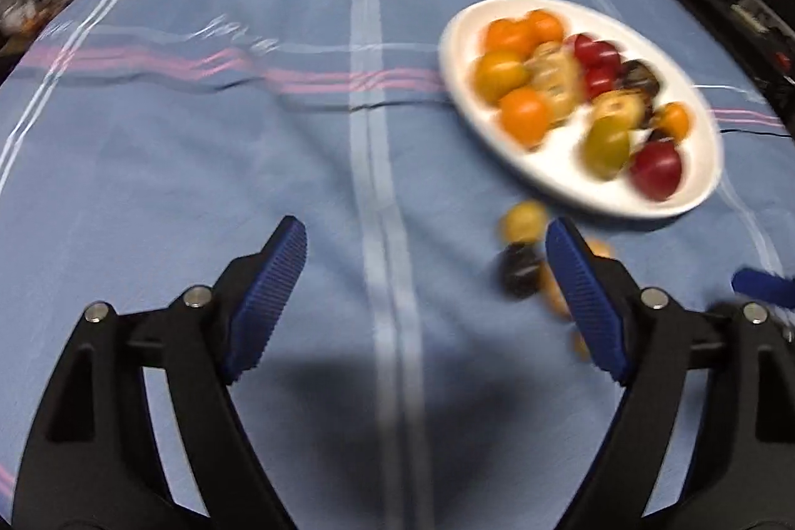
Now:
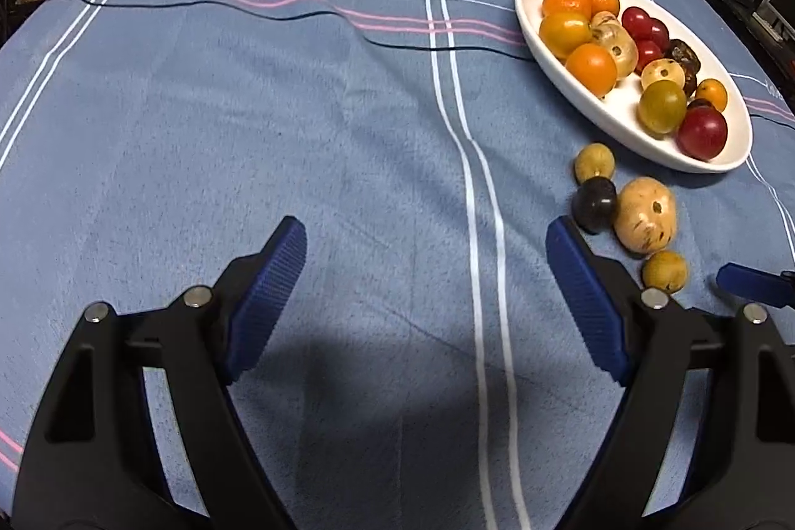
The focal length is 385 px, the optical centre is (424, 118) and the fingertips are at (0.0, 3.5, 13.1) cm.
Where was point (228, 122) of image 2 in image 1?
[161, 201]
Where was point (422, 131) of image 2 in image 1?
[334, 205]
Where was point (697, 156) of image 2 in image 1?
[649, 197]
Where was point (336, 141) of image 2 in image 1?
[254, 218]
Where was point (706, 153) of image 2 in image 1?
[660, 192]
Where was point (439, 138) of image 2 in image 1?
[350, 213]
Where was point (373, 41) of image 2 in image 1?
[295, 107]
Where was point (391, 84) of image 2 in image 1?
[308, 154]
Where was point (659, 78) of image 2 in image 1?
[607, 113]
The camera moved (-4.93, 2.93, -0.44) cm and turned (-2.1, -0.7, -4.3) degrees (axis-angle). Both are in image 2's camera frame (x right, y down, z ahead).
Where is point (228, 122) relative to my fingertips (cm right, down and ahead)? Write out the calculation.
Match in image 1: (161, 201)
Lens distortion: too large to triangulate
Depth by eye ≈ 19.5 cm
Right of the camera ≈ -10.9 cm
Down from the camera ≈ 0.2 cm
Offset = (right, down, depth) − fingertips = (-10.9, 0.2, 19.5) − (0.0, 3.5, 13.1) = (-10.9, -3.3, 6.4) cm
Between the fingers? no
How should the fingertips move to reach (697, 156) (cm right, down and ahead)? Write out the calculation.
Match in image 1: (649, 197)
Lens distortion: too large to triangulate
Depth by eye ≈ 23.9 cm
Right of the camera ≈ 20.8 cm
Down from the camera ≈ 2.9 cm
Offset = (right, down, depth) − fingertips = (20.8, 2.9, 23.9) − (0.0, 3.5, 13.1) = (20.8, -0.6, 10.8) cm
Between the fingers? no
